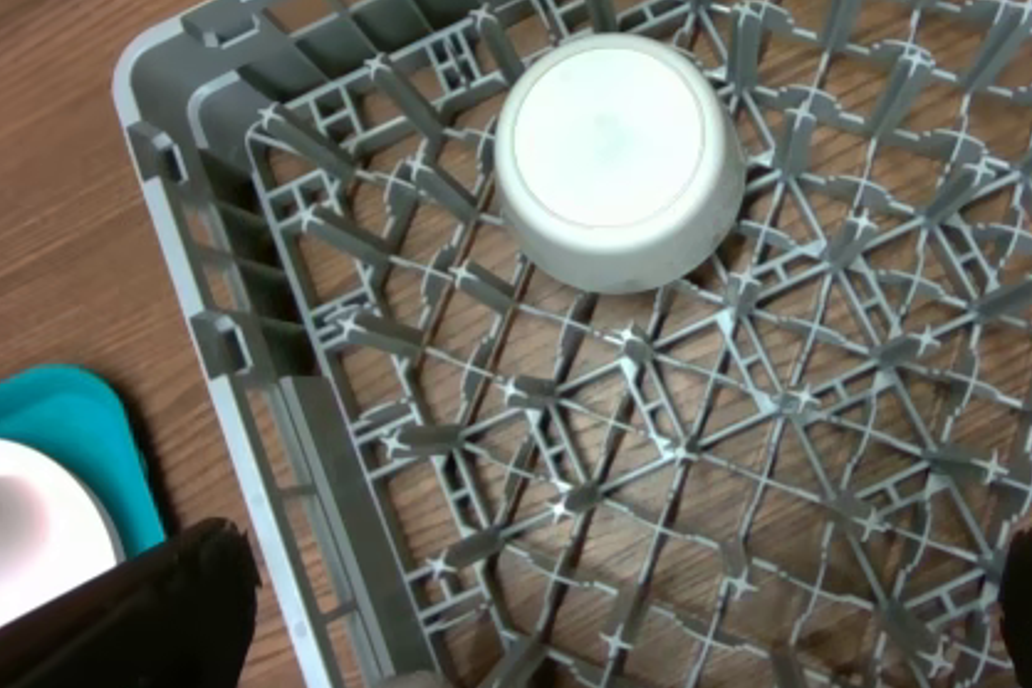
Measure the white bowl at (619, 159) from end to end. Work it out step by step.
Actual span ≈ 11.2 cm
Endpoints: (553, 50), (676, 279)
Span in the image = √((676 - 553)² + (279 - 50)²) = 260 px
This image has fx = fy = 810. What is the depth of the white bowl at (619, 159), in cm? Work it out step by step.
Depth = focal length × actual span / span in the image = 810 × 11.2 / 260 = 34.9 cm
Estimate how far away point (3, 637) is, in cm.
6.5
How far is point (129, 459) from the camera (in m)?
0.419
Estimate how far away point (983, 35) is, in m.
0.417
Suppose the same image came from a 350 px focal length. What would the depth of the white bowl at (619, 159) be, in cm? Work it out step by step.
Depth = focal length × actual span / span in the image = 350 × 11.2 / 260 = 15.1 cm
